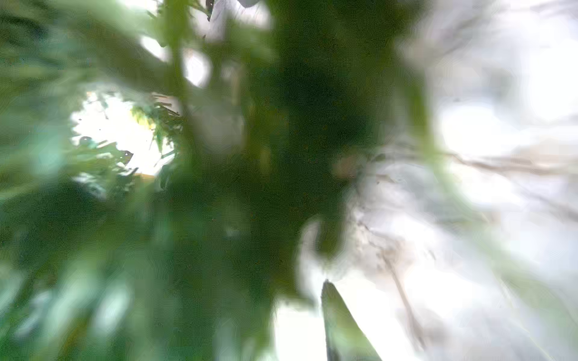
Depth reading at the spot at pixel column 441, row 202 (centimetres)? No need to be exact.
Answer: 9
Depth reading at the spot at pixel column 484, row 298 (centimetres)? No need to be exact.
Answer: 8
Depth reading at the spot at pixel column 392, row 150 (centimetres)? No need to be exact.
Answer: 11
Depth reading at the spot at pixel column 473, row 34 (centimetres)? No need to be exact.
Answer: 9
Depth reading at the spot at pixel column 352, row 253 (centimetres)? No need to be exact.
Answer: 12
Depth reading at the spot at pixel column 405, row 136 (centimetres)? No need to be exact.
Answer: 11
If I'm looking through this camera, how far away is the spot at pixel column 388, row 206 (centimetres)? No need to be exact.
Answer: 11
